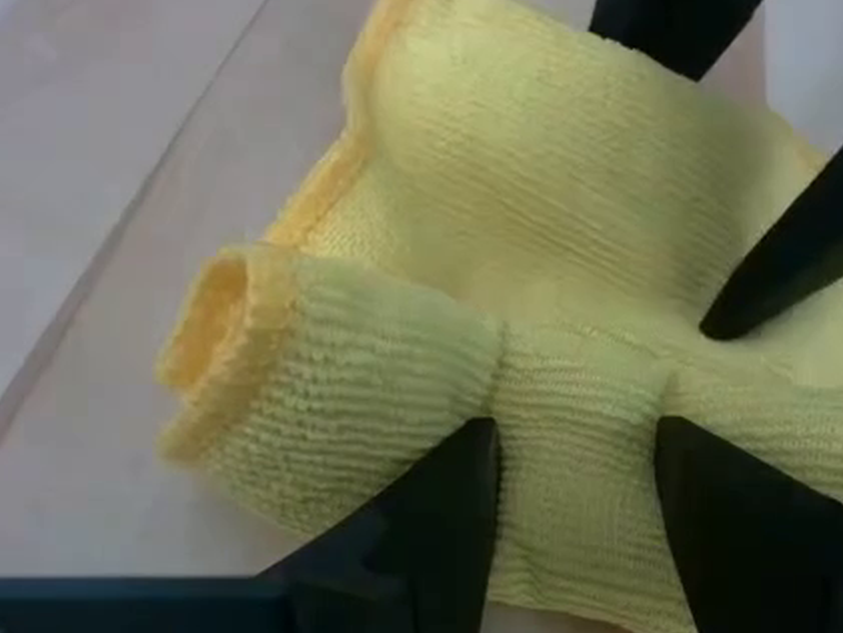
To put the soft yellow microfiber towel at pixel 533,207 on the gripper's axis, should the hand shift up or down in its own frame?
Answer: up
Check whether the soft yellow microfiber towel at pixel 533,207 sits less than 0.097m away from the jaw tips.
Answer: yes
